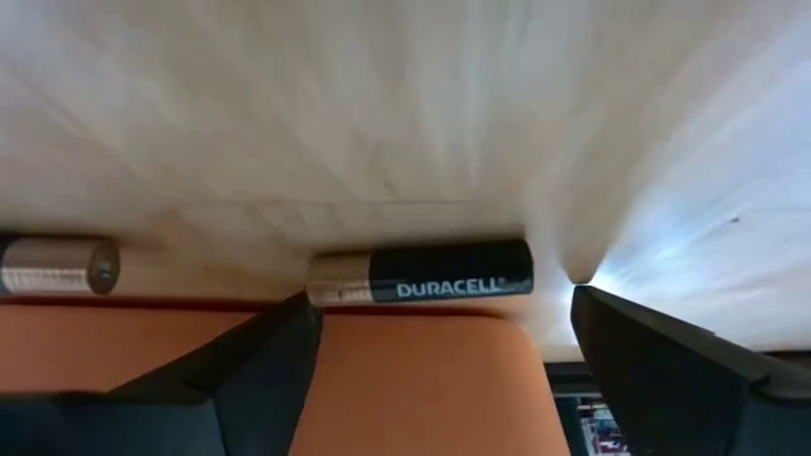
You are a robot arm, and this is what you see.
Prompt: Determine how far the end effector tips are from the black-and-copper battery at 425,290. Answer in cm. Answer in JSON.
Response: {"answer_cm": 2.5}

